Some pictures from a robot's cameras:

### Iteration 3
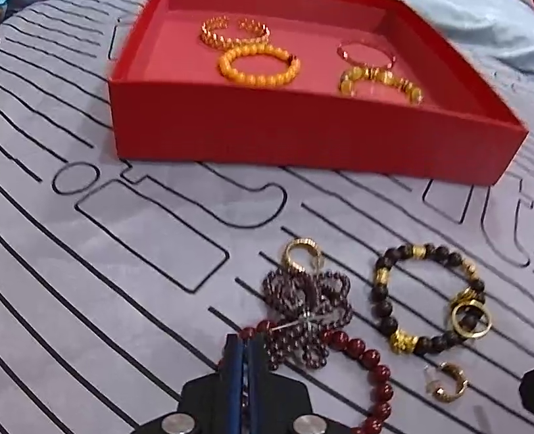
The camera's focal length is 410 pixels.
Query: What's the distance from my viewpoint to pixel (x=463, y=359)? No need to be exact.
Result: Approx. 161 millimeters
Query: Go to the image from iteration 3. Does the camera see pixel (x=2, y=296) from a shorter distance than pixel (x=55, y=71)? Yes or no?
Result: Yes
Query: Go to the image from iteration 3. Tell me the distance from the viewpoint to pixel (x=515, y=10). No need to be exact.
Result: Approx. 695 millimeters

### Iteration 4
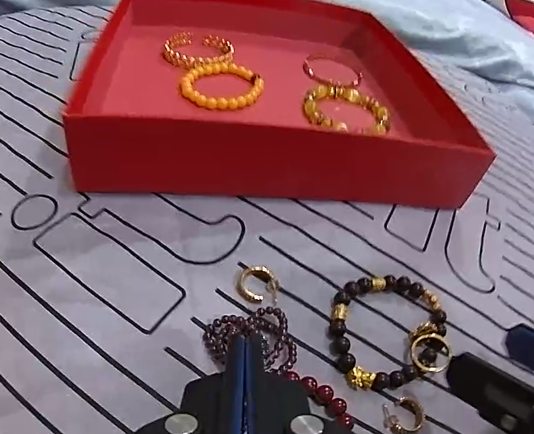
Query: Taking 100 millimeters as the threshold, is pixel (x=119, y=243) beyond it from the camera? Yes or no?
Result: Yes
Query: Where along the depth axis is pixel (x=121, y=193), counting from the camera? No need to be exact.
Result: Approx. 204 millimeters

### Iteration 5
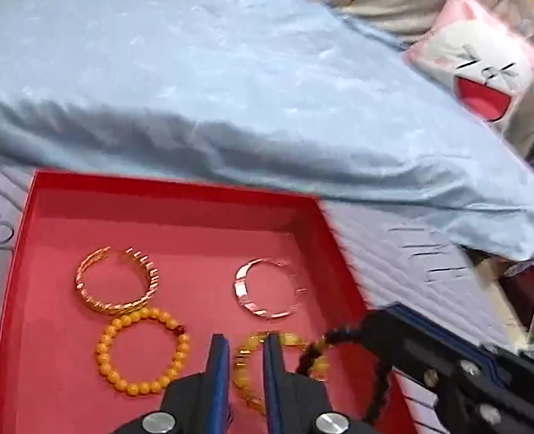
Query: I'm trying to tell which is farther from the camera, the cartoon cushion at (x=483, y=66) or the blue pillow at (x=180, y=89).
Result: The cartoon cushion
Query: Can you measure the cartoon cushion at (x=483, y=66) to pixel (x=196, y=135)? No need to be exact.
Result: Approx. 952 millimeters
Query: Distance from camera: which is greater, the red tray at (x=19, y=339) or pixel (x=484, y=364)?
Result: The red tray at (x=19, y=339)

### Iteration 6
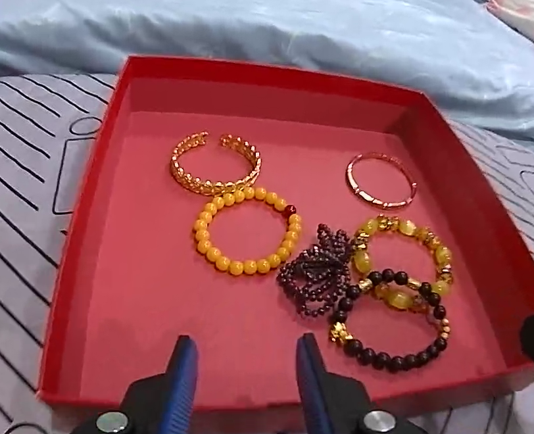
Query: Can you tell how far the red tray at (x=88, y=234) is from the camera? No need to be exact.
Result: Approx. 181 millimeters
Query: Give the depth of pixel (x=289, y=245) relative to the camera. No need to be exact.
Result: Approx. 226 millimeters
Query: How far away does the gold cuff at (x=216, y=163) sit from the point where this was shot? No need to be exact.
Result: Approx. 270 millimeters

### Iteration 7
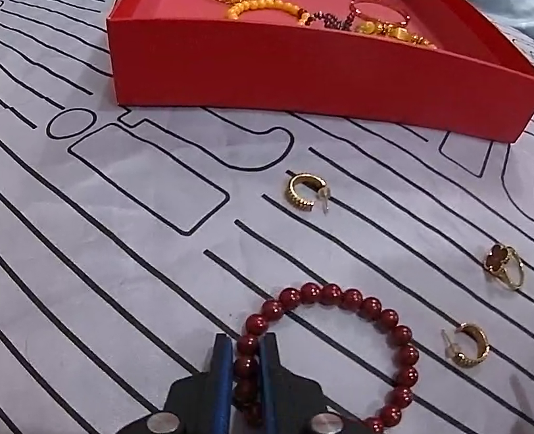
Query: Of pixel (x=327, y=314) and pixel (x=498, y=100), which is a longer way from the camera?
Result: Pixel (x=498, y=100)
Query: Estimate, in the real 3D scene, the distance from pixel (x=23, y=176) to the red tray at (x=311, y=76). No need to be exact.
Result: Approx. 141 millimeters
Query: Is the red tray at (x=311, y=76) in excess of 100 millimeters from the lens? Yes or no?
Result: Yes

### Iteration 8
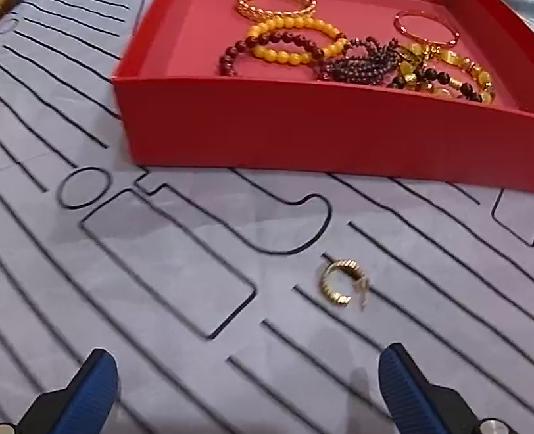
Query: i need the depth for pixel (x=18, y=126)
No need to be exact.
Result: Approx. 193 millimeters
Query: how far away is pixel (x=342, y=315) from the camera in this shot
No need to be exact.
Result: Approx. 143 millimeters
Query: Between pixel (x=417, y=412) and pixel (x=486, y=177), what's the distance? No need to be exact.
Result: Approx. 136 millimeters
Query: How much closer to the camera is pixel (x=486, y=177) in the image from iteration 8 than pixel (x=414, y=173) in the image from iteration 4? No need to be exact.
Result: 42 millimeters
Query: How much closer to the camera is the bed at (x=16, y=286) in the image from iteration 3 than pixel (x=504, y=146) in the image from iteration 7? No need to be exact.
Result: 76 millimeters
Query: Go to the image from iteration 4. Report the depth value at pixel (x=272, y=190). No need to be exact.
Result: Approx. 216 millimeters
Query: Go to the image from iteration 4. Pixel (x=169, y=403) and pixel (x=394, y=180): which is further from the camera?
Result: Pixel (x=394, y=180)
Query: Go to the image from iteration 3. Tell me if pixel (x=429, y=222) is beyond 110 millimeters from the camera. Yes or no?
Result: Yes
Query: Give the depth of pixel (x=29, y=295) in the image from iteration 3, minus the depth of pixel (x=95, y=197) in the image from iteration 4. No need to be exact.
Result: -52 millimeters
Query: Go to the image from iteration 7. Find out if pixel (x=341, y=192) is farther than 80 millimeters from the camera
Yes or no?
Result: Yes
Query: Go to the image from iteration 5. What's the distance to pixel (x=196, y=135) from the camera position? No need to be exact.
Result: Approx. 431 millimeters
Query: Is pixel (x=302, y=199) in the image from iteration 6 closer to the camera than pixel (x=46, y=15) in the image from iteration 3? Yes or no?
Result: Yes
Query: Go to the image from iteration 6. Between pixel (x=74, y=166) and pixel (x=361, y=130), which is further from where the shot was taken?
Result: Pixel (x=361, y=130)
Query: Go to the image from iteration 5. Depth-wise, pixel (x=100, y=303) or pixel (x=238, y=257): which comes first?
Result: Pixel (x=100, y=303)
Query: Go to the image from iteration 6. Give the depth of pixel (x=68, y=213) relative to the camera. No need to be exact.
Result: Approx. 220 millimeters
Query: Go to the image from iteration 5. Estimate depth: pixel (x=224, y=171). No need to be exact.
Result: Approx. 465 millimeters
